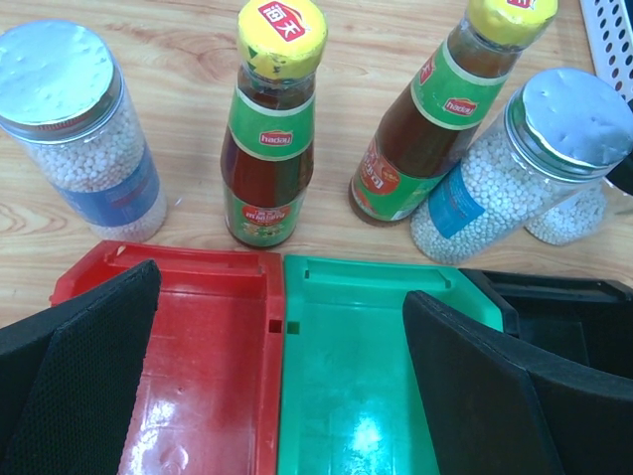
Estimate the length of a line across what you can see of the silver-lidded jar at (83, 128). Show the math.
True size ≈ 5.7 cm
Edges: (40, 167), (126, 91)
Size in pixels = √((126 - 40)² + (167 - 91)²) = 115 px
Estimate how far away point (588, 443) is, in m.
0.062
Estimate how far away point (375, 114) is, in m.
0.372
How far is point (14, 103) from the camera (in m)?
0.177
